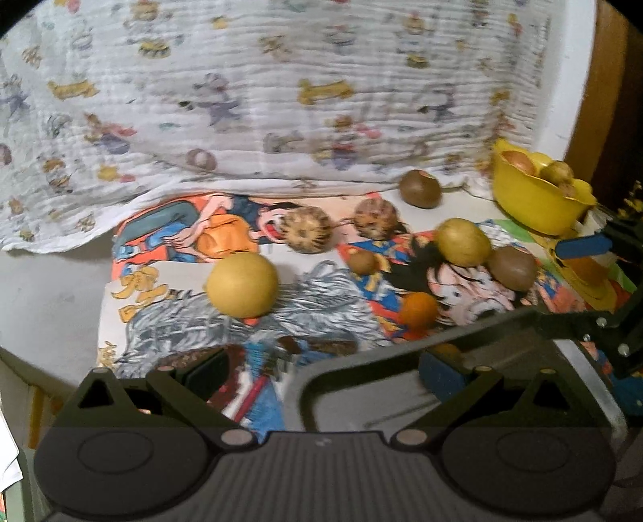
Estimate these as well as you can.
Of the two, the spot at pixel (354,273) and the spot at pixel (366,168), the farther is the spot at pixel (366,168).
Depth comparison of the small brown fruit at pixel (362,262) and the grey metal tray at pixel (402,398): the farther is the small brown fruit.
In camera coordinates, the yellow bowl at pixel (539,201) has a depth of 35.0 centimetres.
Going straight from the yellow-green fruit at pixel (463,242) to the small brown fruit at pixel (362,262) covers 11.6 centimetres.
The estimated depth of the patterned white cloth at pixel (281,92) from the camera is 28.2 centimetres.
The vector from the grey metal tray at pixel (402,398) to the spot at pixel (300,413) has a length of 7.8 centimetres.
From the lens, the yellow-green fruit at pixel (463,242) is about 29.8 centimetres away.
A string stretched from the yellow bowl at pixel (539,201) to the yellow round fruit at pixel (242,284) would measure 42.2 centimetres.
